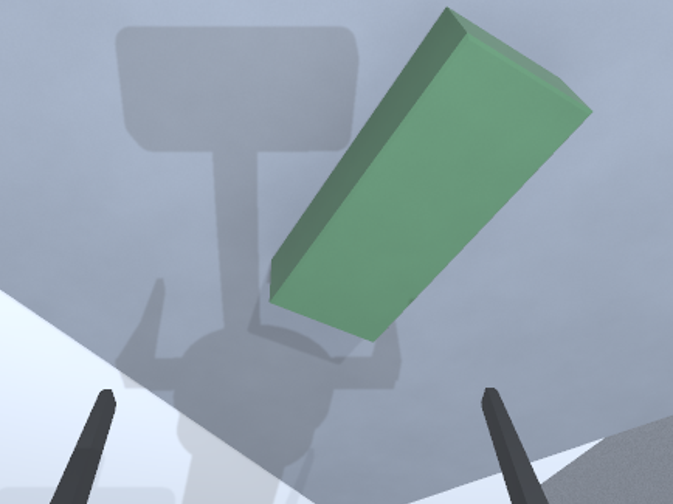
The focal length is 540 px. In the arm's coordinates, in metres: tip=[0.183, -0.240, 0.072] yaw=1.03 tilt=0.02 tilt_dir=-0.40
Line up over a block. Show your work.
Block: pixel (422, 177)
Spot straight below the gripper: (298, 186)
Offset right in the image ≈ 0.043 m
Offset up in the image ≈ 0.024 m
Image right, in the arm's axes = (cos(yaw), sin(yaw)) = (cos(1.03), sin(1.03)) = (0.515, 0.857)
Image up, in the arm's axes = (-sin(yaw), cos(yaw)) = (-0.857, 0.515)
Move = offset right * image right + offset up * image up = 0.043 * (0.515, 0.857) + 0.024 * (-0.857, 0.515) = (0.002, 0.049) m
Target = tip + move = (0.183, -0.240) + (0.002, 0.049) = (0.185, -0.191) m
Distance to move = sqrt(0.002^2 + 0.049^2) = 0.049 m
Lined up already (within 0.02 m)? 0.049 >= 0.02, so no
